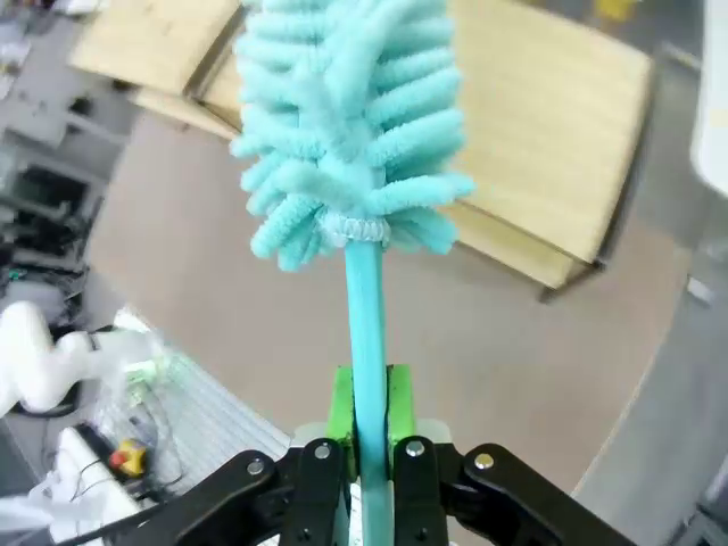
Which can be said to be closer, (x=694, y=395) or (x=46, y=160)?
(x=694, y=395)

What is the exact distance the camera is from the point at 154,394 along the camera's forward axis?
956 mm

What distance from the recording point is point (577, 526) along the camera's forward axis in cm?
7.5

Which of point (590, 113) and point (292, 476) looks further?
point (590, 113)

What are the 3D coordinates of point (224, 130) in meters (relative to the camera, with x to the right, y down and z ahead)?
(-0.222, -0.241, 0.600)

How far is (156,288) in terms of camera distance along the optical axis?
0.82 meters

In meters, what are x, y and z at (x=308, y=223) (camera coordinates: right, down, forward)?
(-0.017, -0.018, 0.124)

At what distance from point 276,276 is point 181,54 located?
1.371ft

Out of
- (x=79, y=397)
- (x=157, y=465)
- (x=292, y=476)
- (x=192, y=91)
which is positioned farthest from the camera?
(x=79, y=397)

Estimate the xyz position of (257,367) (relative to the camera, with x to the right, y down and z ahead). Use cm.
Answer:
(-19.4, 15.6, 72.3)

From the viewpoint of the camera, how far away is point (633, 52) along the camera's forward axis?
0.848 feet

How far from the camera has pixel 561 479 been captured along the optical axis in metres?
0.54

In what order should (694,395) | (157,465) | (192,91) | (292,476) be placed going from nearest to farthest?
(292,476) < (192,91) < (157,465) < (694,395)

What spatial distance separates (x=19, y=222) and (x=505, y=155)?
304.0 cm

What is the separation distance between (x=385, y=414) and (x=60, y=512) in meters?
1.19

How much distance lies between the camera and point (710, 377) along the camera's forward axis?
3.708ft

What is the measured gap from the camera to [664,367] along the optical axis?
1.21 meters

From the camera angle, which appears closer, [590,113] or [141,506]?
[590,113]

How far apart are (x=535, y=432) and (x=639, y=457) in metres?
1.06

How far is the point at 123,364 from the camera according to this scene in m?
0.90

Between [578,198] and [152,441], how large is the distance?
1.12 metres

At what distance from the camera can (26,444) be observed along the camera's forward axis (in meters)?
2.39

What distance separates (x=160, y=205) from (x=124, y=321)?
0.41 meters
